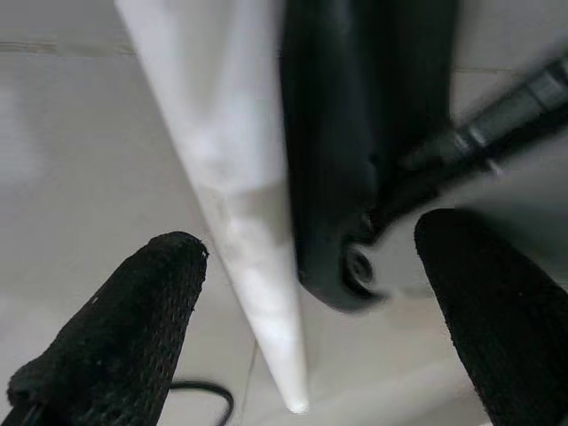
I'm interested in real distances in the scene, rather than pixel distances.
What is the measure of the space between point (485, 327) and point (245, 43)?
0.289 ft

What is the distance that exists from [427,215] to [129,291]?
73mm

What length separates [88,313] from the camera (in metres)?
0.062

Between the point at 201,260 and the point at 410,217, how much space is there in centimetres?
6.2

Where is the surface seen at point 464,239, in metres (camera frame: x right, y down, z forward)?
(0.041, 0.006, 0.081)

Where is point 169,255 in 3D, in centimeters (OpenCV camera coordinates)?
(-2.6, 0.9, 8.0)

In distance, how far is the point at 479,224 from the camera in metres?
0.083

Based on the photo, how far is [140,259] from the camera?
76 mm

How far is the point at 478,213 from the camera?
85 millimetres

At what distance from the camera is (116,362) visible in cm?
5.8

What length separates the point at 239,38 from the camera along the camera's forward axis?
9.6cm

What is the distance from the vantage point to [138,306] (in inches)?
2.58

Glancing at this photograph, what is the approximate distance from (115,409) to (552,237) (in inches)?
3.57

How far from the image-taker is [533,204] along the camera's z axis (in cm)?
7.6

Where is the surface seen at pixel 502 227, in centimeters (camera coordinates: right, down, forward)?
(5.0, 0.3, 8.3)

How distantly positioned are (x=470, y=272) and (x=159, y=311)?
6.4 centimetres

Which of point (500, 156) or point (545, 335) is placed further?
point (500, 156)

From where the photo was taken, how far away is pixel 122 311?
6.3 cm

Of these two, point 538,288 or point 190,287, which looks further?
point 190,287
